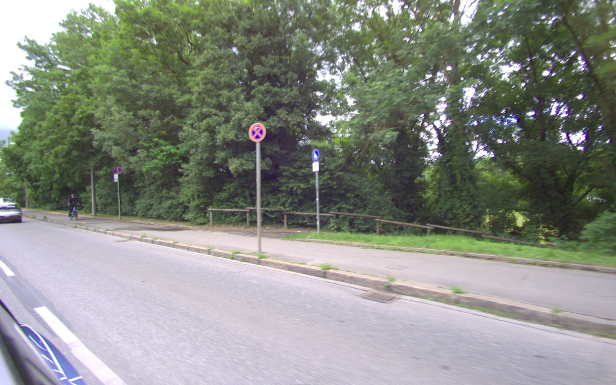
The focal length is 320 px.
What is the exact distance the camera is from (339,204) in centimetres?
1459

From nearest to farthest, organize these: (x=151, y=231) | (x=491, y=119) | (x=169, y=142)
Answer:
(x=151, y=231), (x=169, y=142), (x=491, y=119)

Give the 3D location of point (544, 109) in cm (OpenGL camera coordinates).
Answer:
(1447, 480, -1922)

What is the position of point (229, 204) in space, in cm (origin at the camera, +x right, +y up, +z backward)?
(-341, -59, -1486)

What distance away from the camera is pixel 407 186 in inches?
775

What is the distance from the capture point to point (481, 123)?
57.9ft

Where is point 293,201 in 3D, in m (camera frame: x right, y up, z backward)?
(-0.45, -0.45, -14.27)

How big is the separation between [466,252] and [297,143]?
9.42 meters

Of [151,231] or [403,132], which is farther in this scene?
[403,132]

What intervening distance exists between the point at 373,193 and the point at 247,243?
257 inches

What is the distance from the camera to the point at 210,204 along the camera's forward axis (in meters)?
14.9

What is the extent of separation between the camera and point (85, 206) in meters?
30.9

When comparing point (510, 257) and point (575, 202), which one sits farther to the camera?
point (575, 202)

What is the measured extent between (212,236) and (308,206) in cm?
446

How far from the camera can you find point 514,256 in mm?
6000

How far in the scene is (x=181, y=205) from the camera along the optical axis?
14.8m

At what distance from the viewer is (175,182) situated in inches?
642

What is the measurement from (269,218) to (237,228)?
67.6 inches

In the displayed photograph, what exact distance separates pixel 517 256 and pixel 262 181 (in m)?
10.8

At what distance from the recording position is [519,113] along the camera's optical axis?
1967cm

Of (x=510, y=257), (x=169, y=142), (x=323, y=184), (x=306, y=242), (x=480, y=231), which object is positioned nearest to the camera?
(x=510, y=257)

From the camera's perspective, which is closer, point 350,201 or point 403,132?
point 350,201

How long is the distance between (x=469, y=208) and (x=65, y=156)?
2246 centimetres
